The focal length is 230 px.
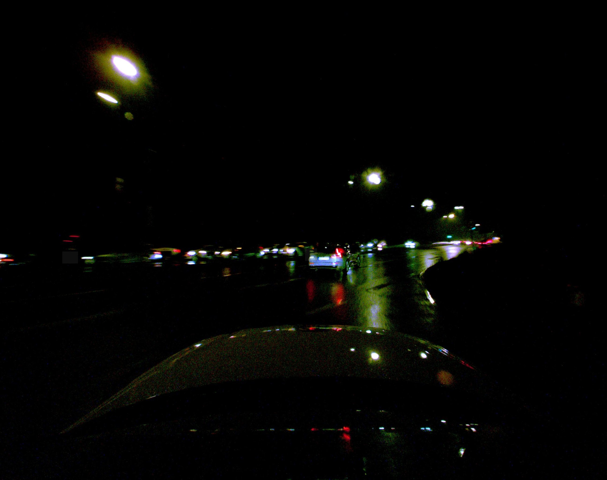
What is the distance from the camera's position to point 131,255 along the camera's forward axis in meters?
18.3

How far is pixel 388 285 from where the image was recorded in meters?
7.57

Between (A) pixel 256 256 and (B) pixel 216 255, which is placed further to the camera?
(A) pixel 256 256

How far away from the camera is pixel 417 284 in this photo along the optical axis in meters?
7.85

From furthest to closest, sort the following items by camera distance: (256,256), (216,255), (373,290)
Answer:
(256,256) > (216,255) > (373,290)

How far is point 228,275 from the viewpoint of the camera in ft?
33.8

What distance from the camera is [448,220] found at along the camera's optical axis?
1743cm

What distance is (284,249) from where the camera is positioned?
22609 mm

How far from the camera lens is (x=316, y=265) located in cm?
996

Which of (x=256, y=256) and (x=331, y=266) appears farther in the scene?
(x=256, y=256)

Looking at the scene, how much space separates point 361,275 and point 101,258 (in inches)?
753

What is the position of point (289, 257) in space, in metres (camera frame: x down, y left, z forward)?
(1.57, 1.57, 19.44)

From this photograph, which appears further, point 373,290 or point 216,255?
point 216,255

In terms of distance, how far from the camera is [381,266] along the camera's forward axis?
12.7 meters

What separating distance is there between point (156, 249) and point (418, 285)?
20821mm

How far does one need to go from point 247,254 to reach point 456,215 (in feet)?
54.2

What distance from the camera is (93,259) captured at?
1665 cm

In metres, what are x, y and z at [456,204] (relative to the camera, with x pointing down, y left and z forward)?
(-2.52, -11.23, 17.18)

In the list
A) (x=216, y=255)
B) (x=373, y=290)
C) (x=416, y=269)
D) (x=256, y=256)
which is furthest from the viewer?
(x=256, y=256)

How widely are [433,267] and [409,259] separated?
6684 millimetres

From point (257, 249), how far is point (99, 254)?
453 inches

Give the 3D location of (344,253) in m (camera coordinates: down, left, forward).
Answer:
(0.67, -1.71, 10.58)

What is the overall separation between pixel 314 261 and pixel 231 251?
32.6ft
